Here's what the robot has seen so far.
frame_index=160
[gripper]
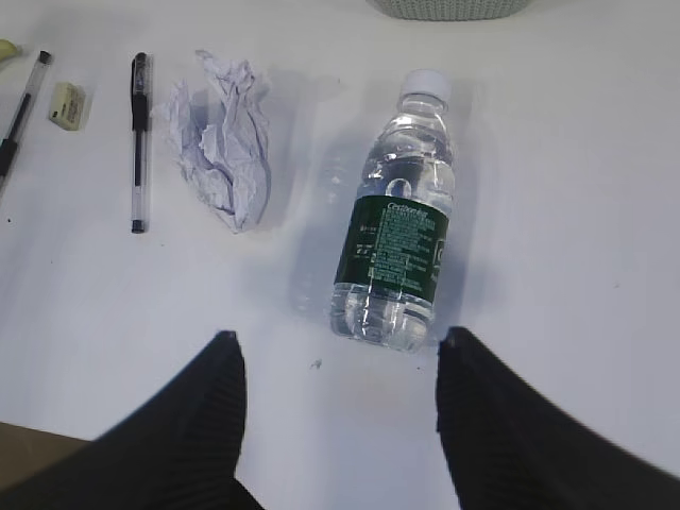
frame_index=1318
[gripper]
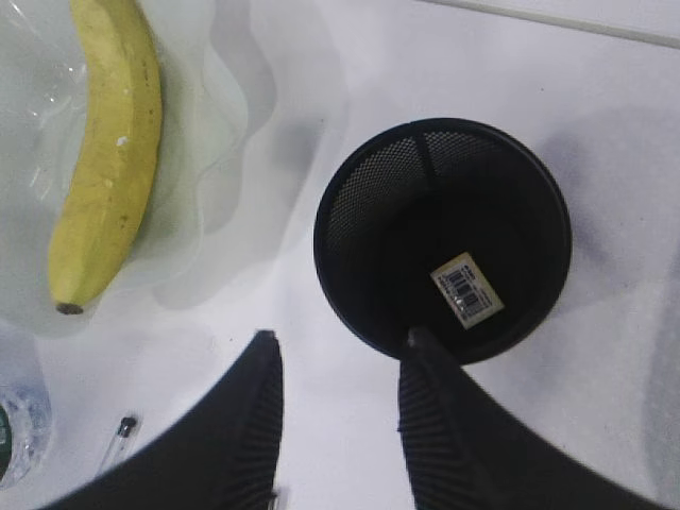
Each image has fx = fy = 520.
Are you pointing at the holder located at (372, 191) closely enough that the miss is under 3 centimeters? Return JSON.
{"estimate": true}

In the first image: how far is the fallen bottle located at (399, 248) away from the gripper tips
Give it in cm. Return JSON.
{"estimate_cm": 17.5}

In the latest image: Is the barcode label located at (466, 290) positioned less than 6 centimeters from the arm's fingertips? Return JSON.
{"estimate": false}

